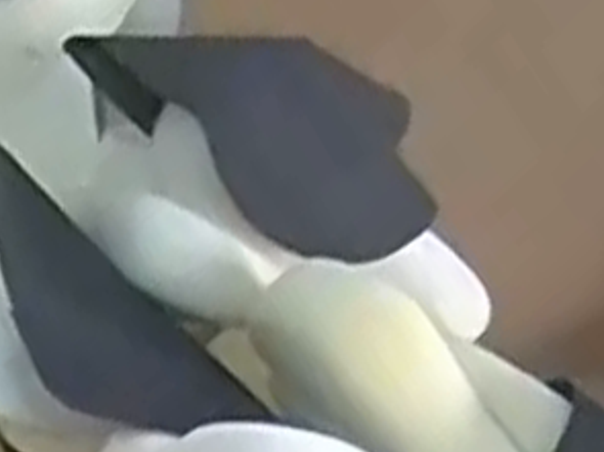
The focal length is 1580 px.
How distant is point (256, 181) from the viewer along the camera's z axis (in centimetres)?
102.3

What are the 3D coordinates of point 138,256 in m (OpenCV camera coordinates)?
(-0.102, 0.019, 0.973)

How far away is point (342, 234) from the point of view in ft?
3.403

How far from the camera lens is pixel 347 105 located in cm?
103.8

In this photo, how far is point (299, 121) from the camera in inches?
40.25

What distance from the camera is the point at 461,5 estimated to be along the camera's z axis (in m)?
1.299

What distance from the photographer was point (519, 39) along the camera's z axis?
4.221ft

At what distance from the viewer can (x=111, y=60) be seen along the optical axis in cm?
98.5

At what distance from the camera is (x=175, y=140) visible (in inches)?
38.88

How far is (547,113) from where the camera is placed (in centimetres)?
129.9
